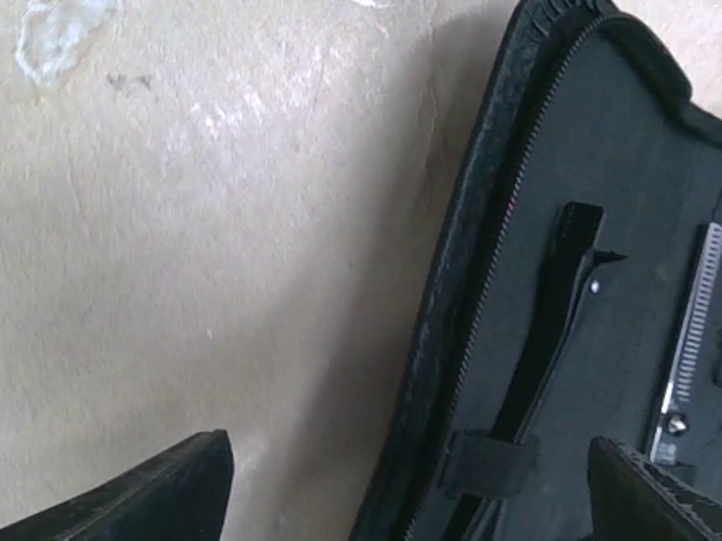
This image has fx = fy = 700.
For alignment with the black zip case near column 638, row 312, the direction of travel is right.
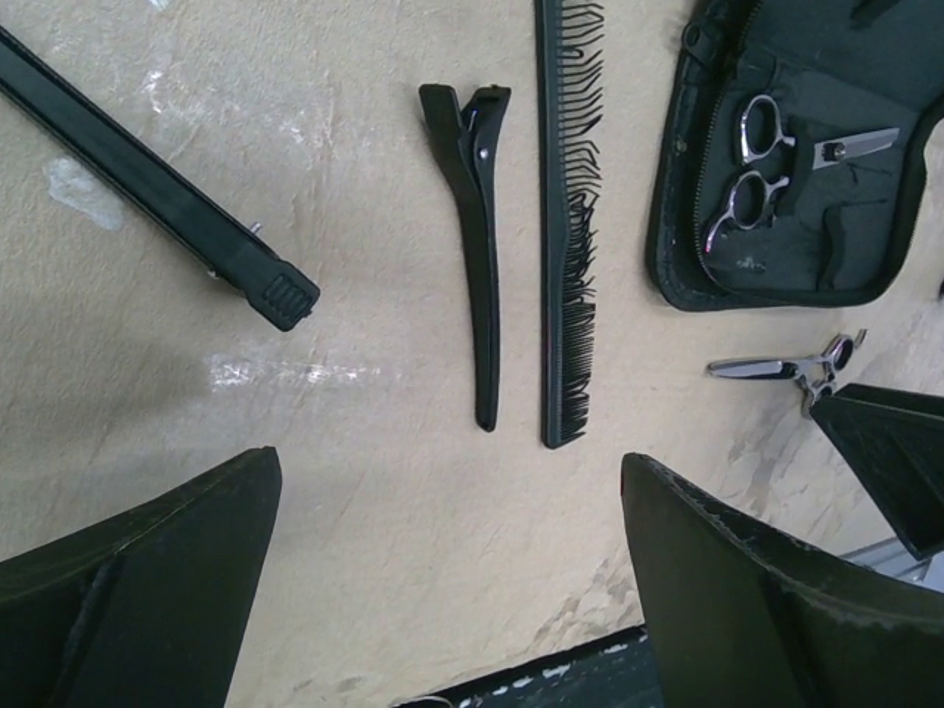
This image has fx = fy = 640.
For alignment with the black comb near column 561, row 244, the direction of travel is right.
